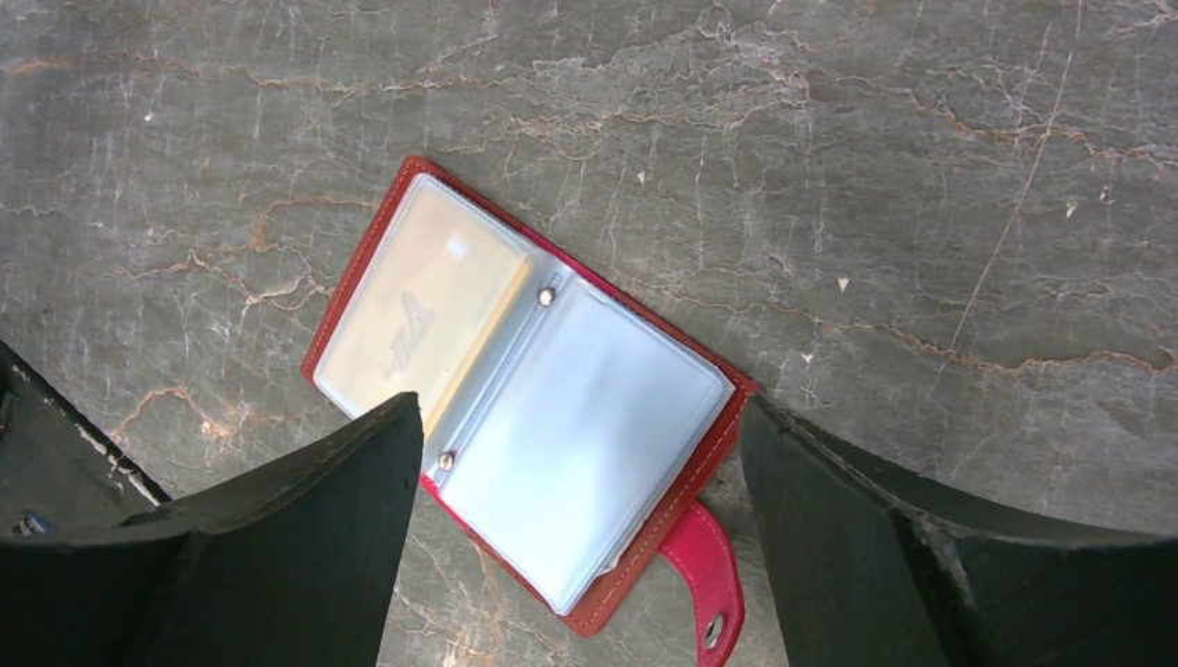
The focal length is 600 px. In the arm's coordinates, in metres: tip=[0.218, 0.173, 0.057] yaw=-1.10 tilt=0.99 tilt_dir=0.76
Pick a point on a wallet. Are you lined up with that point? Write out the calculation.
Wallet: pixel (582, 406)
Where the gripper would land if it went straight down: (634, 394)
Offset right in the image ~ -0.018 m
Offset up in the image ~ -0.004 m
Image right, in the arm's axes = (cos(yaw), sin(yaw)) = (cos(-1.10), sin(-1.10)) = (0.454, -0.891)
Image up, in the arm's axes = (-sin(yaw), cos(yaw)) = (0.891, 0.454)
Move = offset right * image right + offset up * image up = -0.018 * (0.454, -0.891) + (-0.004) * (0.891, 0.454) = (-0.012, 0.014) m
Target = tip + move = (0.218, 0.173) + (-0.012, 0.014) = (0.206, 0.187) m
Length of the move = sqrt((-0.012)**2 + 0.014**2) = 0.018 m
Lined up (within 0.02 m)? 0.018 < 0.02, so yes
